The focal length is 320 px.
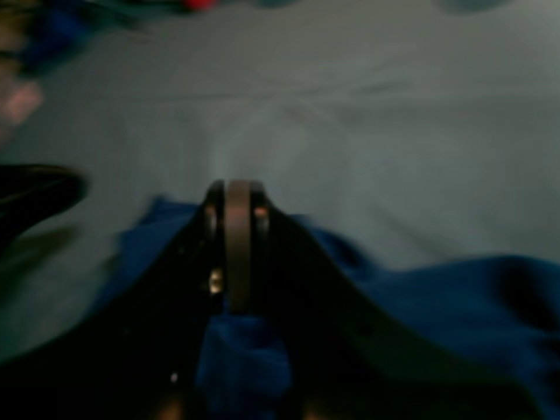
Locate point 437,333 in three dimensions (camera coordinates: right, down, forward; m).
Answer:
(0.083, 0.066, 0.180)

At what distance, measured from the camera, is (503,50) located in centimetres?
26.2

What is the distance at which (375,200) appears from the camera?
0.788ft

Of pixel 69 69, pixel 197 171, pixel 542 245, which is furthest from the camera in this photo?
pixel 69 69

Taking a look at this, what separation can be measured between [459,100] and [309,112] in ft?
0.369

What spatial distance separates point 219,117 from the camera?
1.033 ft

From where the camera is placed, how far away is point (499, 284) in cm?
18.0

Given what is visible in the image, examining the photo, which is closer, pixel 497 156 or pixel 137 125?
pixel 497 156

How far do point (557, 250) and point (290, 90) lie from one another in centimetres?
22.6

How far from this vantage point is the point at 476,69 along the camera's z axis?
0.261m

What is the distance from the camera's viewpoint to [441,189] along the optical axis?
23.1 cm

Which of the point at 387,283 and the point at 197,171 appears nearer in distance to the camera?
the point at 387,283

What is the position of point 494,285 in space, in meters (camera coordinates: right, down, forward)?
(0.112, 0.040, 0.181)

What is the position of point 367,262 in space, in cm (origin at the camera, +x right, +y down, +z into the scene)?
(5.7, 3.5, 22.3)

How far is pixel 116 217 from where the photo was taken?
298 millimetres

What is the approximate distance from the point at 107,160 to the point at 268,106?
0.618 ft

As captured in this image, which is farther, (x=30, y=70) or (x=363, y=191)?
(x=30, y=70)

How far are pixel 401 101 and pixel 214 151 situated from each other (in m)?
0.165

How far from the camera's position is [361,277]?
0.215 m

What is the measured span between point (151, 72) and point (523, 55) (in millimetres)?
357

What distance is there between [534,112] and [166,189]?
29.2 cm

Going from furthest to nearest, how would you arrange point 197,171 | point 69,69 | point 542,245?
point 69,69, point 197,171, point 542,245

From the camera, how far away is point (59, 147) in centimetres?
37.1
